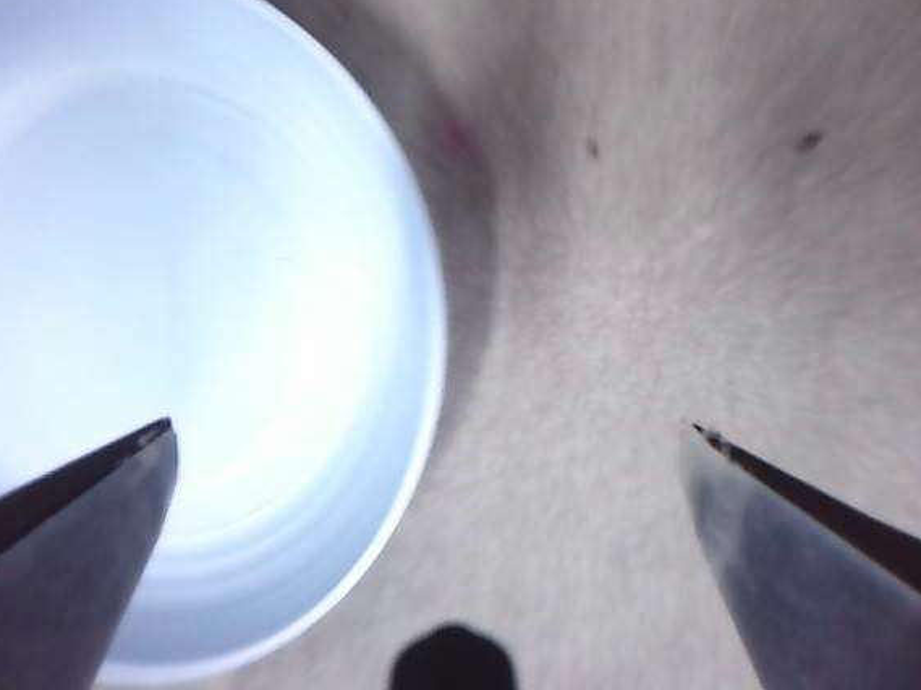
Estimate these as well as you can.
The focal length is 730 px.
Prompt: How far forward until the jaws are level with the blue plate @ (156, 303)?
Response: 9.4cm

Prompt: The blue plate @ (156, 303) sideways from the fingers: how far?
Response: left 8.8cm

